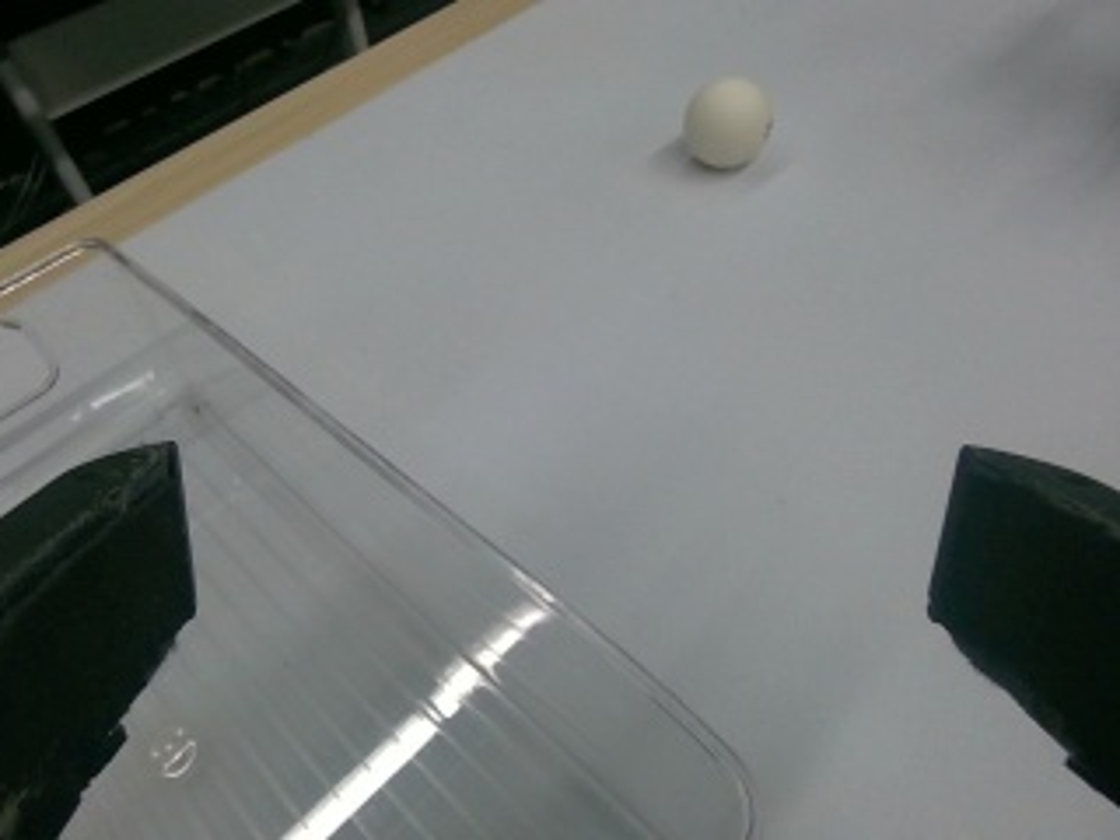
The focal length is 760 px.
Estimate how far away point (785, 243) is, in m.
0.33
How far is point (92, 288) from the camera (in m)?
0.25
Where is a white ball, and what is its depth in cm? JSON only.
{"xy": [726, 117], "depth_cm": 33.9}
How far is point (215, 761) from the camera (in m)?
0.21
